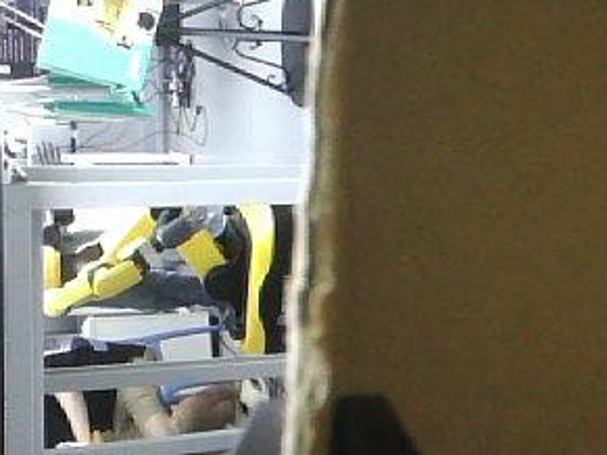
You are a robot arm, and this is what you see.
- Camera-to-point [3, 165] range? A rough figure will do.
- 1.9 m
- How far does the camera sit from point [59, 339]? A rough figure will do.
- 3.6 m
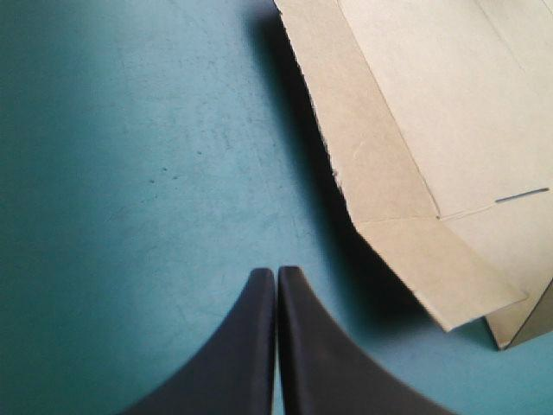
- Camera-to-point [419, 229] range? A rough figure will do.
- 0.3 m
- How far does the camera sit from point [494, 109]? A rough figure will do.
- 0.4 m
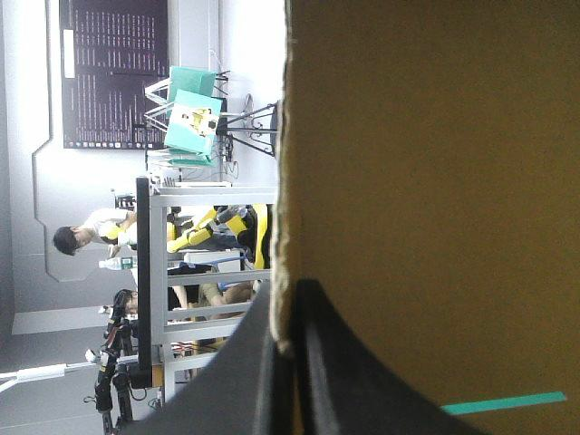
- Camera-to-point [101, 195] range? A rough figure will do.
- 5.5 m
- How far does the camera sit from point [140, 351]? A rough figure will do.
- 1.9 m
